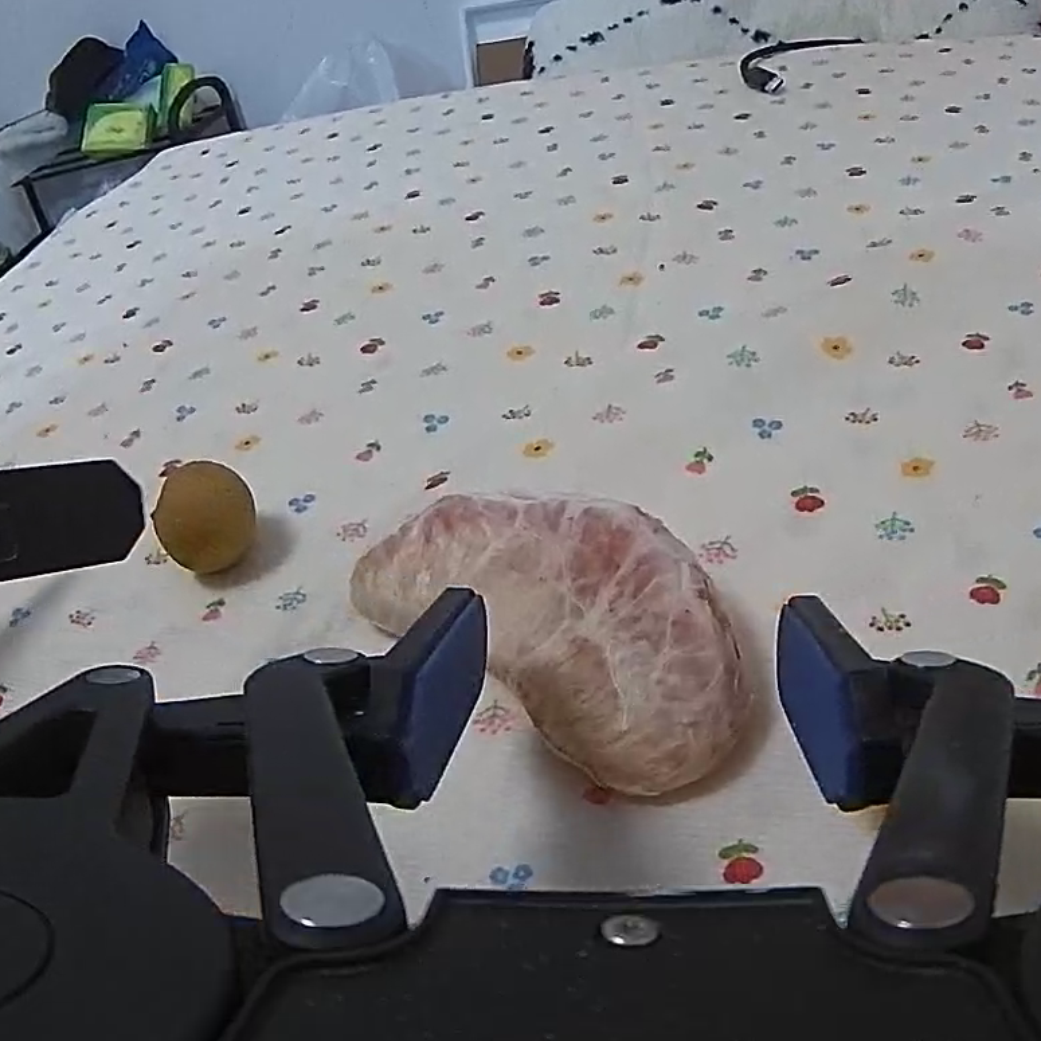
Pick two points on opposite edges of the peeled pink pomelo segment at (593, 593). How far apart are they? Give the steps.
Actual size ≈ 4.3 cm
Edges: (515, 701), (651, 516)
Size in the image = √((651 − 515)² + (701 − 516)²) = 230 px
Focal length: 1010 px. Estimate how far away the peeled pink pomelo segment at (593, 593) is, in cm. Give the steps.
Distance = focal length × actual size / size in the image = 1010 × 4.3 / 230 = 18.9 cm
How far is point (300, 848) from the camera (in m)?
0.062
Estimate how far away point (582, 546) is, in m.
0.187
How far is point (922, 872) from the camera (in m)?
0.060
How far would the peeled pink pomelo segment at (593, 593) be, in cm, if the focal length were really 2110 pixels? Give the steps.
Distance = focal length × actual size / size in the image = 2110 × 4.3 / 230 = 39.4 cm
